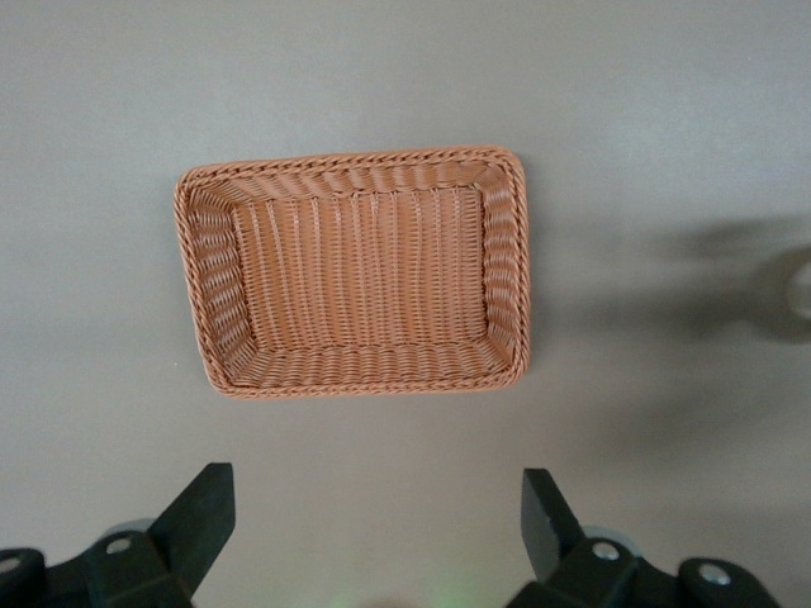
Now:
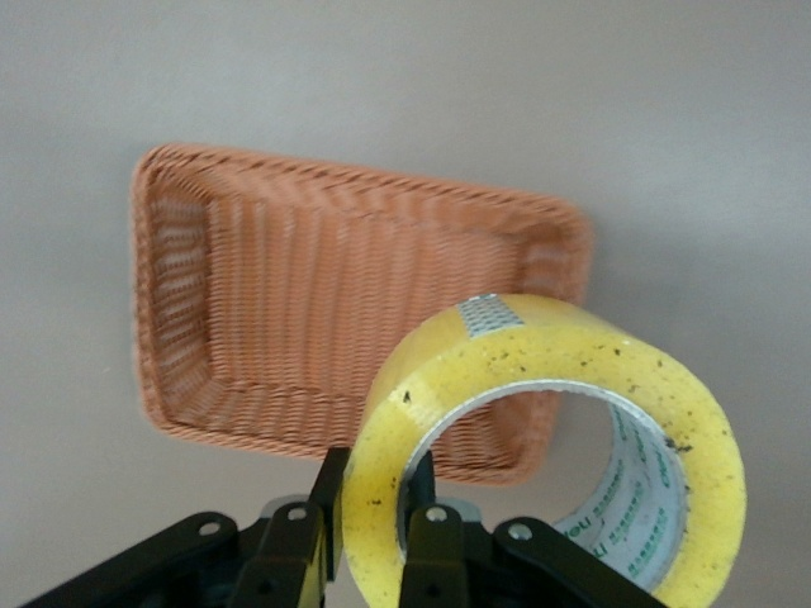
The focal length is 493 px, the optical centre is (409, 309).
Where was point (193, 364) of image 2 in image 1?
[242, 341]
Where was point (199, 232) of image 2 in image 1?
[228, 235]
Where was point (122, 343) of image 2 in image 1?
[184, 339]
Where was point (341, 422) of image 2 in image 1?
[367, 363]
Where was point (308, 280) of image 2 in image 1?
[318, 256]
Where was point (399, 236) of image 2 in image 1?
[381, 205]
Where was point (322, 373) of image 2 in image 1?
[344, 330]
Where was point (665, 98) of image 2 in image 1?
[565, 51]
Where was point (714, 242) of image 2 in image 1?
[634, 156]
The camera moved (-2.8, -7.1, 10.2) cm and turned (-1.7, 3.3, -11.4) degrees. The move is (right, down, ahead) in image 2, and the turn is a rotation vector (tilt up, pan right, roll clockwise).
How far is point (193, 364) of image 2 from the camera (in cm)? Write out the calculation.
Match in image 1: (242, 341)
Lens distortion: small
With the camera's turn undone = (242, 341) rotated by (1.7, -3.3, 11.4) degrees = (208, 290)
Parallax in y = 290 − 364 = -74 px
Pixels from centre = 290 − 309 = -19 px
Depth = (focal length × move down − pixels from centre × move ahead) / parallax = (493 × (-7.1) − (-19) × 10.2) / (-74) = (-3500.3 − (-193.8)) / (-74) = -3306.5 / (-74) = 44.7 cm
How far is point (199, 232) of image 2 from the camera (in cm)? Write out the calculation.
Match in image 1: (228, 235)
Lens distortion: small
With the camera's turn undone = (228, 235) rotated by (1.7, -3.3, 11.4) degrees = (214, 180)
Parallax in y = 180 − 232 = -52 px
Pixels from centre = 180 − 309 = -129 px
Depth = (focal length × move down − pixels from centre × move ahead) / parallax = (493 × (-7.1) − (-129) × 10.2) / (-52) = (-3500.3 − (-1315.8)) / (-52) = -2184.5 / (-52) = 42.0 cm
